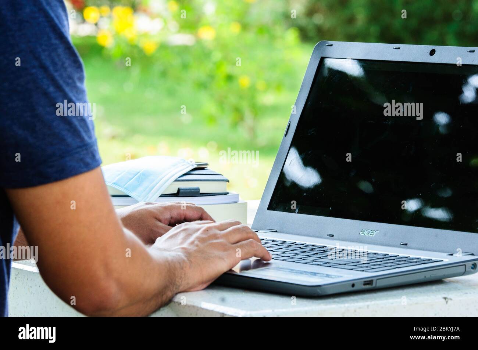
measured distance the blue surgical face mask at 145,176 to the white book at 223,210 (feet) = 0.4
Distance (the spot at pixel 311,281, the silver laptop keyboard at 339,256) (feet) = 0.4
the silver laptop keyboard at 339,256 z-depth (feet) = 4.1
viewer distance to the spot at pixel 422,64 (feet) = 4.4
the white book at 223,210 depth from viewpoint (feet) = 5.1
closer one (the blue surgical face mask at 145,176, the spot at pixel 311,281) = spot at pixel 311,281
